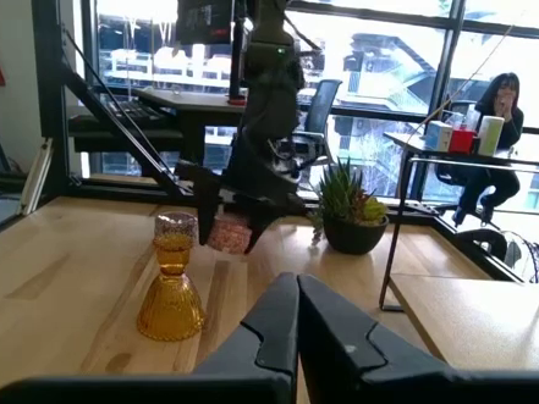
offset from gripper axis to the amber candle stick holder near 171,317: left by 10.0 cm; down by 16.8 cm
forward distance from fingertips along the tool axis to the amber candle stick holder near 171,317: 23.1 cm
